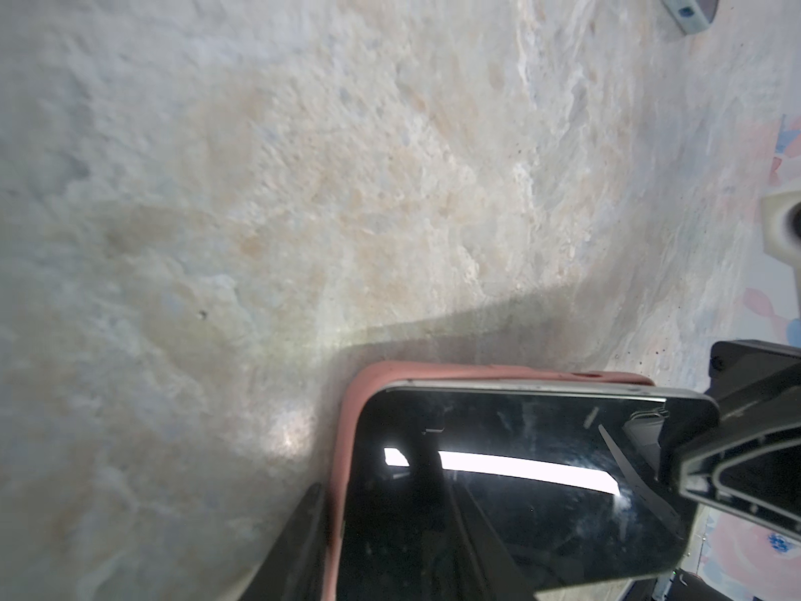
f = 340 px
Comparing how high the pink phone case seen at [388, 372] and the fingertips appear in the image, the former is higher.
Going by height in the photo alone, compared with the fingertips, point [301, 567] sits lower.
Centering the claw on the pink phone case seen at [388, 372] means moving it 0.00 m to the right and 0.03 m up.
